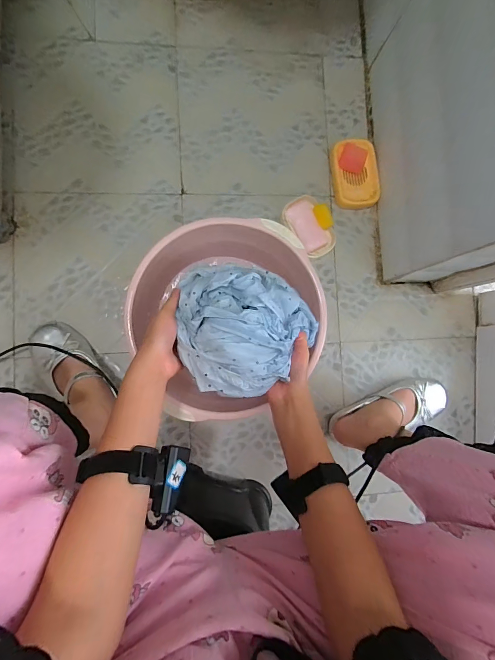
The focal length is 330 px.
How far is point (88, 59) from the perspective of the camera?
624mm

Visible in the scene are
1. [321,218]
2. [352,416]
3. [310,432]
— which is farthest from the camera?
[321,218]

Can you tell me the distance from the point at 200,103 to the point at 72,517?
2.401 feet

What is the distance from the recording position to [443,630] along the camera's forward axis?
26.7 centimetres

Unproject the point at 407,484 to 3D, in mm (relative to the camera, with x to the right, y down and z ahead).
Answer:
(202, 194, 416)

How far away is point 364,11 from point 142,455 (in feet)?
3.002

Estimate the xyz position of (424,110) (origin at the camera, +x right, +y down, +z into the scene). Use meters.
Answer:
(0.280, -0.347, 0.522)

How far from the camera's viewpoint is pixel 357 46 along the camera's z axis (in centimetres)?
68.8

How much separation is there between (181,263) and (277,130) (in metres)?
0.346

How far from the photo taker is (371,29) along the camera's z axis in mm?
656

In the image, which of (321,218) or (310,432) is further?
(321,218)

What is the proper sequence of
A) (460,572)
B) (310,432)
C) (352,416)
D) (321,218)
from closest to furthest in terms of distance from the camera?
(460,572), (310,432), (352,416), (321,218)

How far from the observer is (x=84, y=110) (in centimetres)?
62.1

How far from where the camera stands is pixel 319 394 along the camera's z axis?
25.34 inches

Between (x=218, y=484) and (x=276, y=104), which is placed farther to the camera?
(x=276, y=104)

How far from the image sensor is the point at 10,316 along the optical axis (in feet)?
1.925

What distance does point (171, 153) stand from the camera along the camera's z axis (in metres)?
0.640

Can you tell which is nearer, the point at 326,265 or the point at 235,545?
the point at 235,545

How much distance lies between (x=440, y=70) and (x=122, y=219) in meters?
0.565

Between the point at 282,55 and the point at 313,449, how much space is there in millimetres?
741

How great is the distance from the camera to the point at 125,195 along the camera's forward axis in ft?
2.050

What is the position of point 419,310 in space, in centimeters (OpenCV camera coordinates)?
(35.4, -4.0, 68.1)

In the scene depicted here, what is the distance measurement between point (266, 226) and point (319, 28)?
0.493 metres
